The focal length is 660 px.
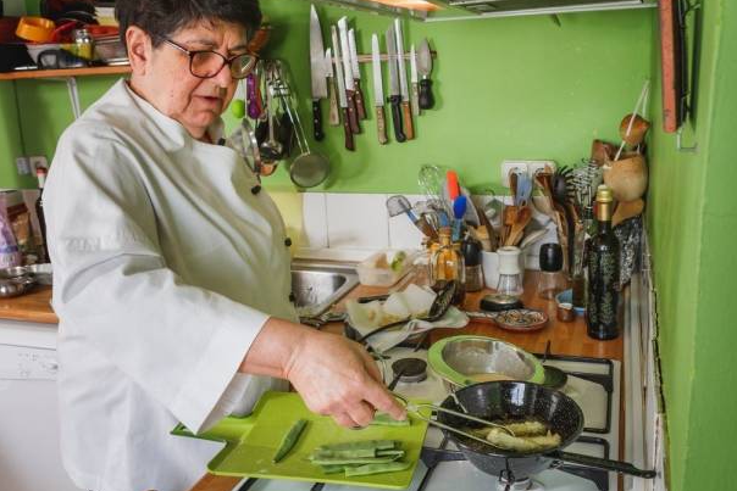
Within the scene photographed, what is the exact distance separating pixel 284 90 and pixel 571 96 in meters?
0.87

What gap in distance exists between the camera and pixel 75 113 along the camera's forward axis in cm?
249

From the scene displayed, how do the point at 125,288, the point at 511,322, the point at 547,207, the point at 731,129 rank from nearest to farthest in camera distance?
1. the point at 731,129
2. the point at 125,288
3. the point at 511,322
4. the point at 547,207

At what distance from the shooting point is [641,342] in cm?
135

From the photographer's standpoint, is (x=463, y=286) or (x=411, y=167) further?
(x=411, y=167)

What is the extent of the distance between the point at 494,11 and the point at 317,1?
2.04 ft

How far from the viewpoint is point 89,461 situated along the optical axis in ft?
4.20

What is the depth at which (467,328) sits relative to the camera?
5.09 ft

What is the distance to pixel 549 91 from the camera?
6.14 ft

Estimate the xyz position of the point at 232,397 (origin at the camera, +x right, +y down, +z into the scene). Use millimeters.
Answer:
(-202, 227, 980)

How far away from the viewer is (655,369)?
0.89 meters

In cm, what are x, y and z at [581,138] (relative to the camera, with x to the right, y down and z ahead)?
(61, -31, 187)

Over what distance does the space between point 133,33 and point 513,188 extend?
1.13 metres

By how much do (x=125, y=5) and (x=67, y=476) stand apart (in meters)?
1.36

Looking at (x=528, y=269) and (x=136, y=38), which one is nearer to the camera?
(x=136, y=38)

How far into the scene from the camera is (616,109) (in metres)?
1.82

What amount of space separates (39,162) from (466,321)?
6.18ft

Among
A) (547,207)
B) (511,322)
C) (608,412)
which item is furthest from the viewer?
(547,207)

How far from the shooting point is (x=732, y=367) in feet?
1.70

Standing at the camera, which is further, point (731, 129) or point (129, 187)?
point (129, 187)

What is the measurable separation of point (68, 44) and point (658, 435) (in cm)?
208

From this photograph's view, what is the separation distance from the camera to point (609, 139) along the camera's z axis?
1842 millimetres

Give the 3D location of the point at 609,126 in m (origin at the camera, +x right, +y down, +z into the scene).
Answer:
(0.68, -0.34, 1.84)
